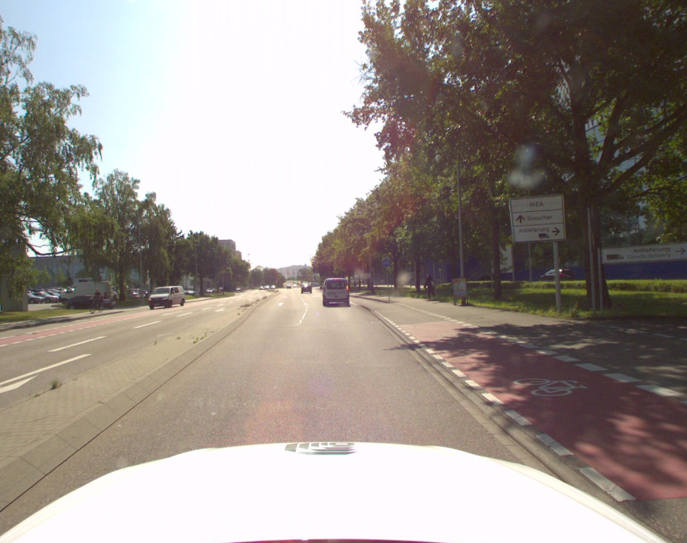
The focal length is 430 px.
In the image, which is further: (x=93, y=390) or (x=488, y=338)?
(x=488, y=338)

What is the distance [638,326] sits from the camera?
1025 cm

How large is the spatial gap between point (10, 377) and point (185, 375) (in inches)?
138

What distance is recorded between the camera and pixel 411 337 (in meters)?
11.4

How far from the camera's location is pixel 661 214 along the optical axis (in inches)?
729

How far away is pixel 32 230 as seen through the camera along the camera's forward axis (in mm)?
29008

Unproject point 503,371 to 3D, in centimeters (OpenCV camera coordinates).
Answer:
(245, 153, 676)

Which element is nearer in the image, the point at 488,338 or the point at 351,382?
the point at 351,382

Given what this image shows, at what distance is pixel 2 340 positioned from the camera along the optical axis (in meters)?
15.0

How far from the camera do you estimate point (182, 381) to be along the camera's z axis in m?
6.41

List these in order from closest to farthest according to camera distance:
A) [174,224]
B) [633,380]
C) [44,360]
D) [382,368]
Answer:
[633,380] < [382,368] < [44,360] < [174,224]

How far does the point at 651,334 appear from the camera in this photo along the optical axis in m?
8.90

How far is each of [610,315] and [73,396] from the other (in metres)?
12.6

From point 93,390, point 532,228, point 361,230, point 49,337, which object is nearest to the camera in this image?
point 93,390

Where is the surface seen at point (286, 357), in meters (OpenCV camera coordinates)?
(-1.17, 1.71, 8.45)

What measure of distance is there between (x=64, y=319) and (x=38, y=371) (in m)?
22.6

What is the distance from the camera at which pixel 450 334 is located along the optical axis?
11083mm

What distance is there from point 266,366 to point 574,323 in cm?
820

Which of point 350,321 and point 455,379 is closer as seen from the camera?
point 455,379

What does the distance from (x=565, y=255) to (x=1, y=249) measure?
3836 cm

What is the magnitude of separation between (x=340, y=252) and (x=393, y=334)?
201 ft

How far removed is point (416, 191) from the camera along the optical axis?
38.5m

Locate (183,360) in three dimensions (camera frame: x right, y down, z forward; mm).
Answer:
(-3036, 1656, 7842)
